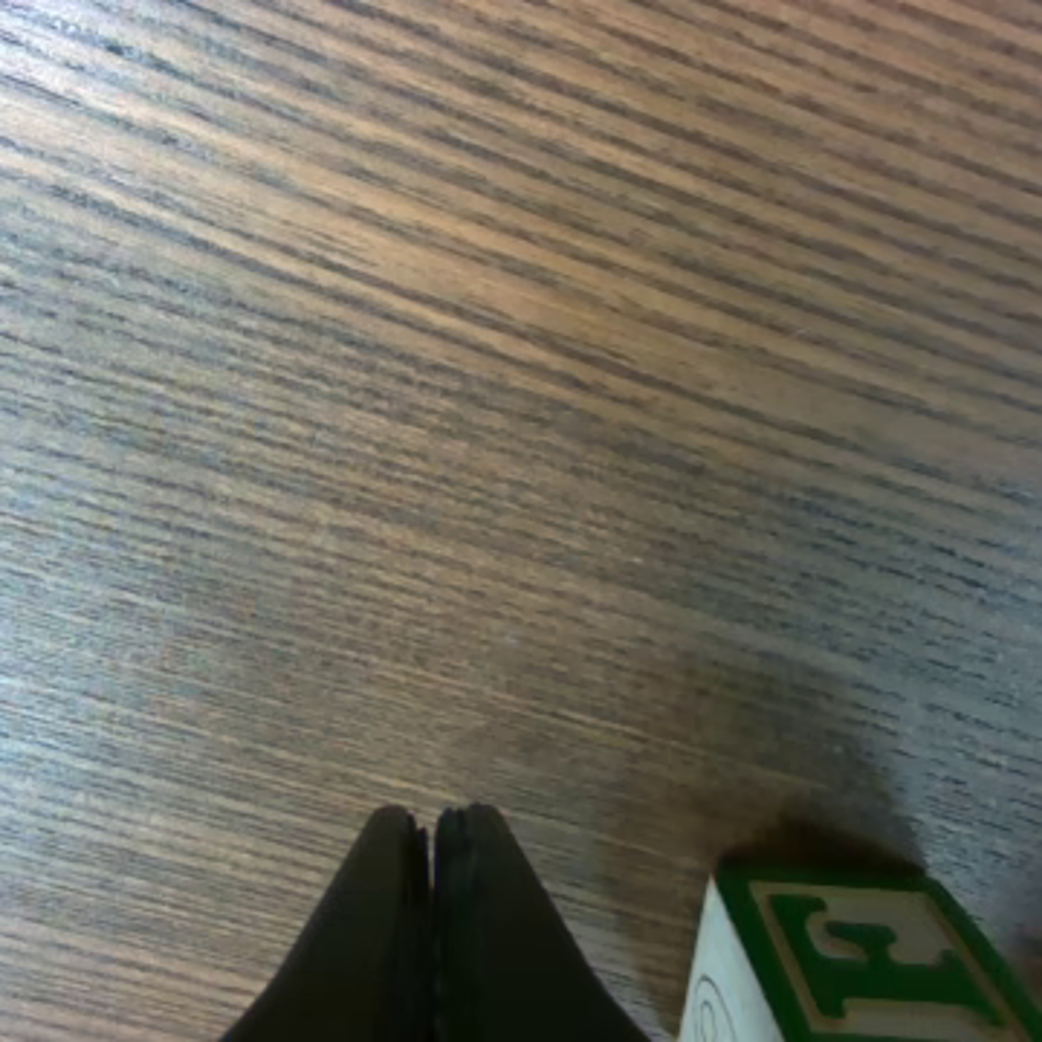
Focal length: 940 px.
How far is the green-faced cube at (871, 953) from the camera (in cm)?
10.4
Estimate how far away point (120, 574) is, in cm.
10.7
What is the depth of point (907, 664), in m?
0.11
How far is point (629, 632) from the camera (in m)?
0.11
